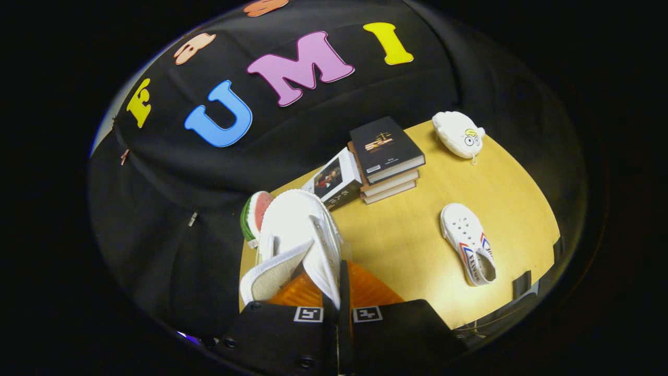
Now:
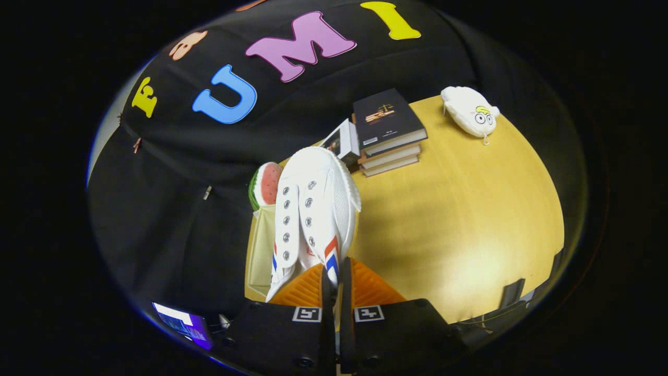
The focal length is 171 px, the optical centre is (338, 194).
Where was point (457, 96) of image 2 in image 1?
[447, 121]
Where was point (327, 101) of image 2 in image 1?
[321, 129]
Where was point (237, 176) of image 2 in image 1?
[225, 204]
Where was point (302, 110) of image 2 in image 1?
[296, 138]
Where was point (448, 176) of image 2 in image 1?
[445, 197]
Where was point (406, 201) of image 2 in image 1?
[409, 224]
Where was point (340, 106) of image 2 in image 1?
[335, 132]
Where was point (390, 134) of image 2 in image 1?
[391, 162]
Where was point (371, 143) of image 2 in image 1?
[374, 171]
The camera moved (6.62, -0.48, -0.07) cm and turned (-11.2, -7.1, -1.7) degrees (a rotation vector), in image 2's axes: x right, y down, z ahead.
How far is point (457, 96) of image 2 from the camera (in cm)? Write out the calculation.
Match in image 1: (447, 121)
Lens distortion: too large to triangulate
Estimated depth ≈ 30.5 cm
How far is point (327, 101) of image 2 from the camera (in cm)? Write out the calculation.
Match in image 1: (321, 129)
Lens distortion: too large to triangulate
Estimated depth ≈ 64.1 cm
